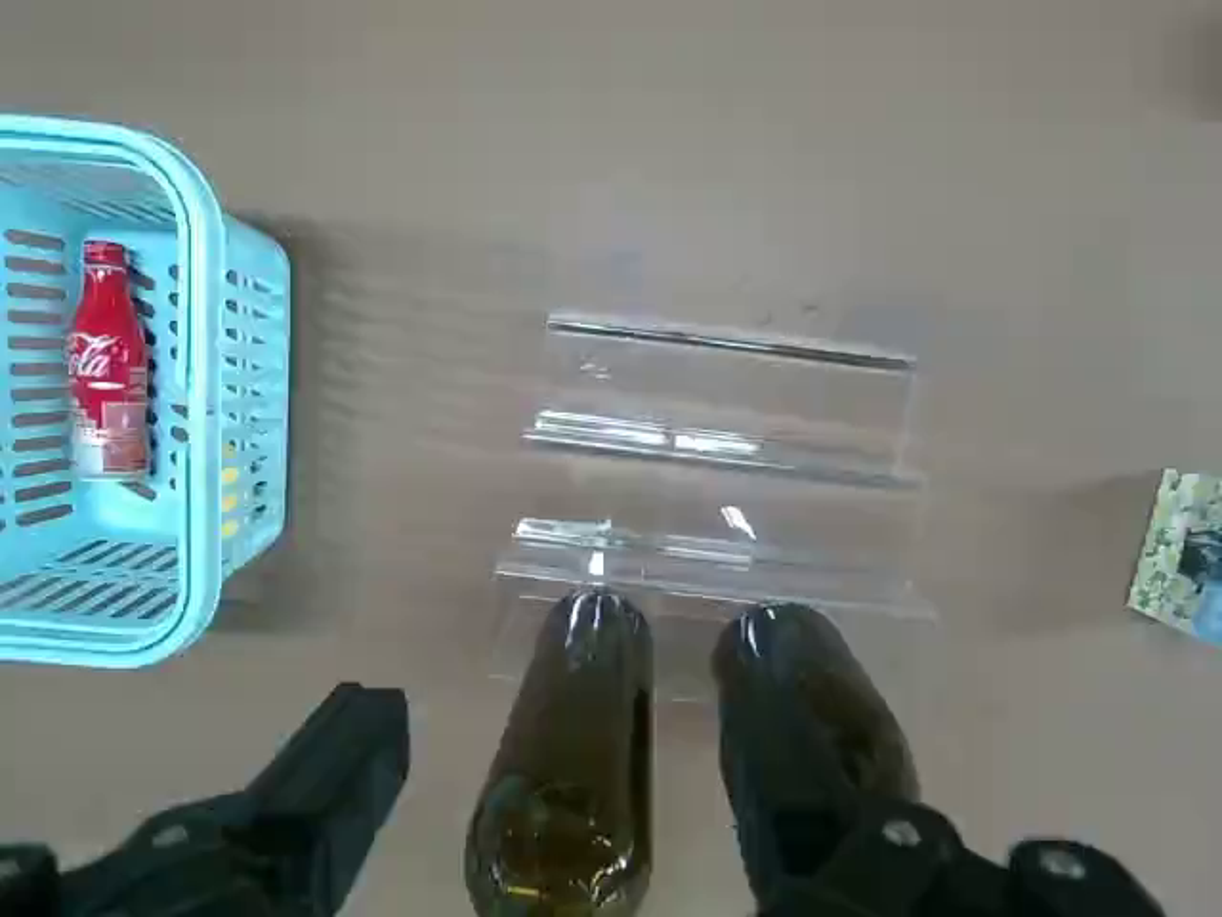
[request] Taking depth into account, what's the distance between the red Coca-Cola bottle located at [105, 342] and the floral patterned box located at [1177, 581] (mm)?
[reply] 852
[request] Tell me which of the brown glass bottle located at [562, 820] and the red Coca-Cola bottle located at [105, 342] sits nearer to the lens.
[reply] brown glass bottle
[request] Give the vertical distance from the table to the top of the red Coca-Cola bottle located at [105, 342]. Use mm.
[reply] 49
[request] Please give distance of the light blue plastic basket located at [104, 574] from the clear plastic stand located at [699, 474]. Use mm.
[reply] 464
